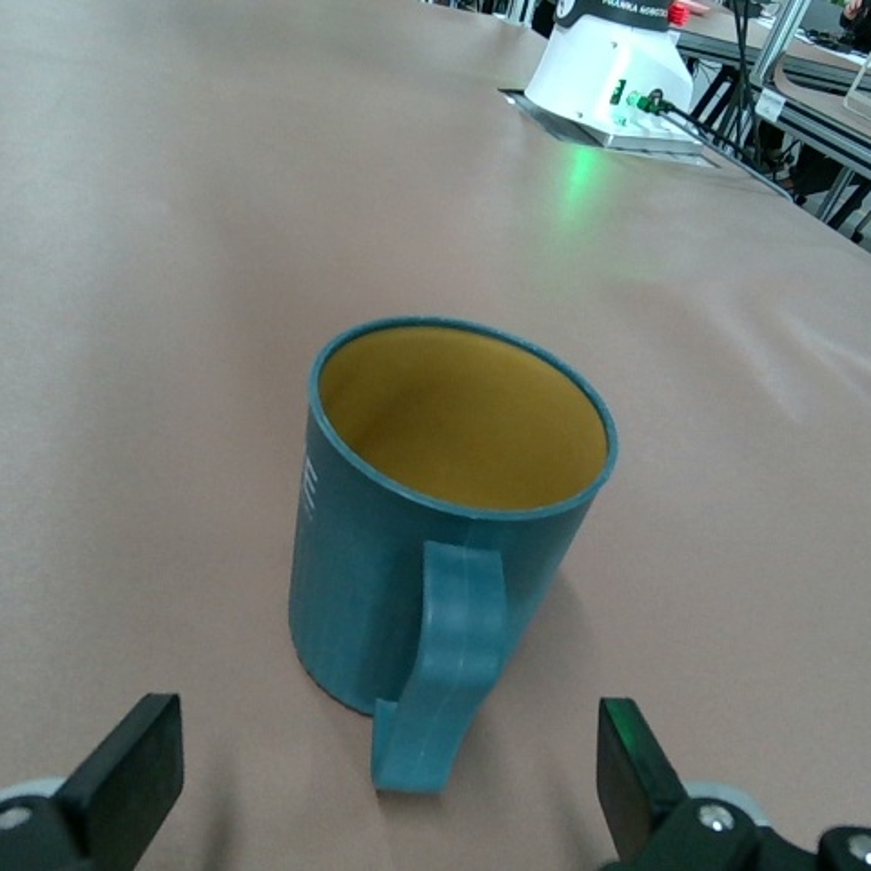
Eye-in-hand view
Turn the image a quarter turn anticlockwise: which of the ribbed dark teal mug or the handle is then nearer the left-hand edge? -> the ribbed dark teal mug
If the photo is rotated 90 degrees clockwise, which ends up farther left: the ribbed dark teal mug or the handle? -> the handle
